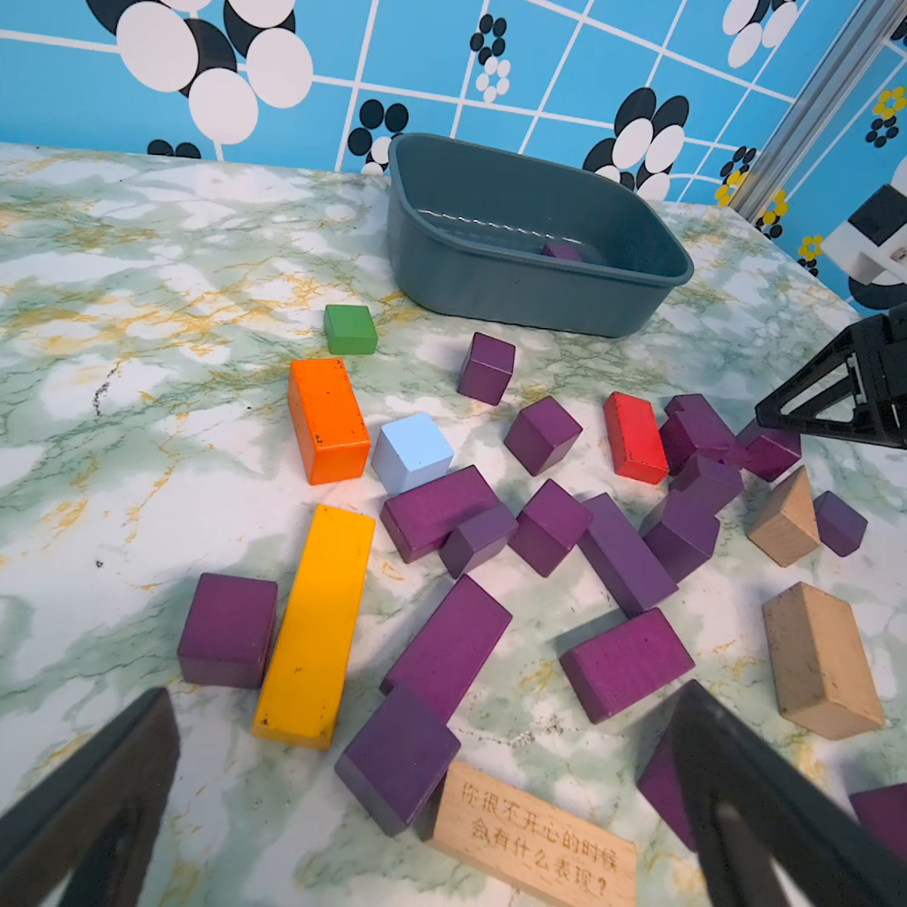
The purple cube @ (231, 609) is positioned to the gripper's left.
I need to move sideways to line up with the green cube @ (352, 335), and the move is 4.0 cm to the left.
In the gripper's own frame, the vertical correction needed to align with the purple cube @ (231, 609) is 5.5 cm down.
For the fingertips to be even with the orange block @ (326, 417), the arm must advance 17.1 cm.
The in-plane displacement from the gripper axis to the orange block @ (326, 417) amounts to 4.4 cm to the left and 2.5 cm down.
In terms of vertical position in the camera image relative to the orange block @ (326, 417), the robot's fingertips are further down.
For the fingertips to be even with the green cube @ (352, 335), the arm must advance 25.6 cm.
